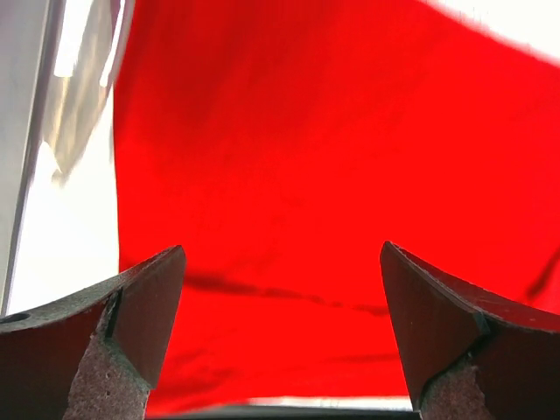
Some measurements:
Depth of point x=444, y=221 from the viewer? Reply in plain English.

In this image, the depth of point x=444, y=221 is roughly 0.267 meters.

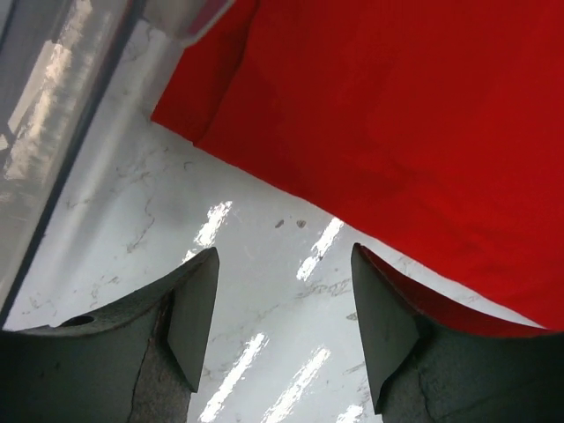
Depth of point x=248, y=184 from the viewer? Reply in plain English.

In this image, the depth of point x=248, y=184 is roughly 0.163 meters.

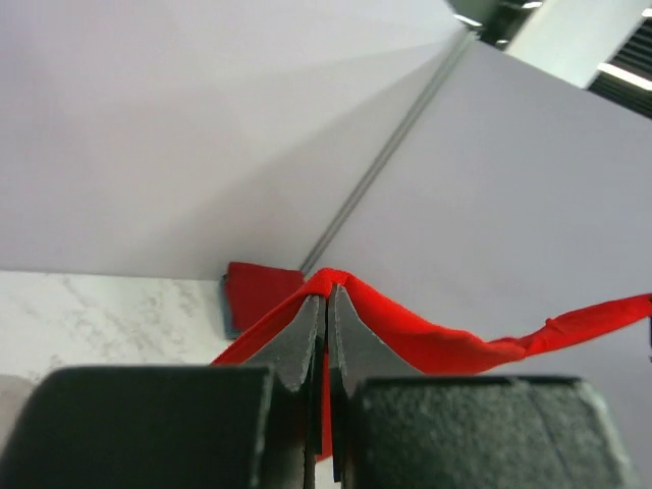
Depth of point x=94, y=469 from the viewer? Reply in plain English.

In this image, the depth of point x=94, y=469 is roughly 0.029 meters.

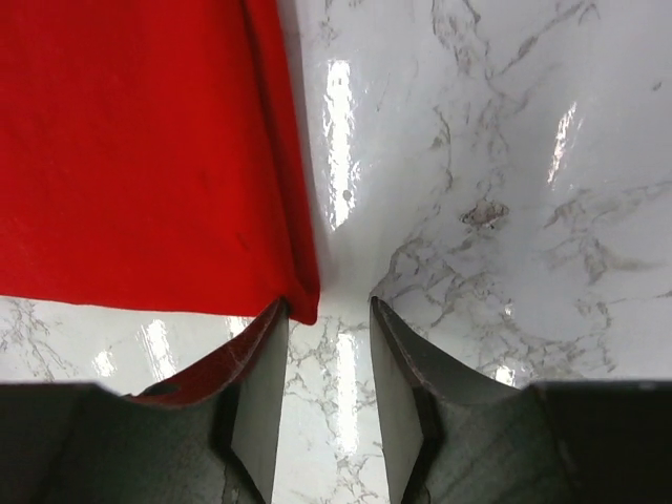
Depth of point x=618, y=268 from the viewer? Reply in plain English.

In this image, the depth of point x=618, y=268 is roughly 0.116 meters.

